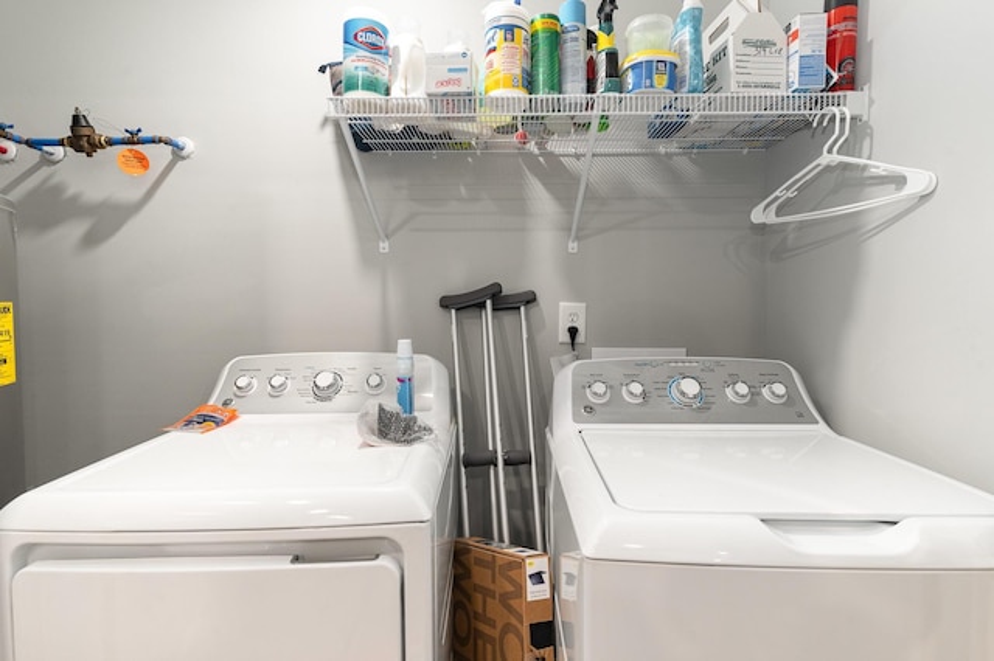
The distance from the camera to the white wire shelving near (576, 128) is 1.43 m.
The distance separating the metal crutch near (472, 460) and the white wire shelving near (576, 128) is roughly 0.88 m.
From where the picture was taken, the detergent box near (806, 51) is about 1.26 m away.
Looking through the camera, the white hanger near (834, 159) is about 1.25 m away.
